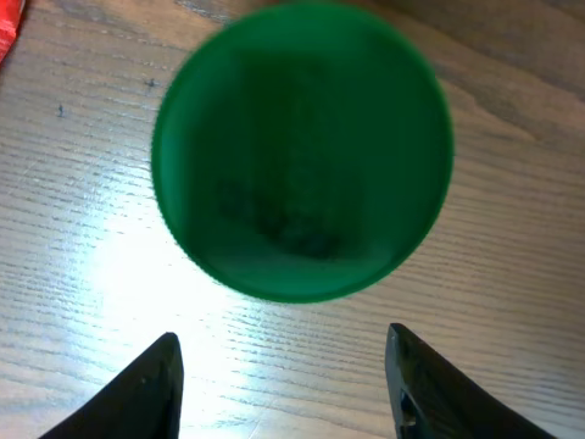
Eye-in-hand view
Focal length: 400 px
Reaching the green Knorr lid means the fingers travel five millimetres right, fifty millimetres up and seven millimetres forward.
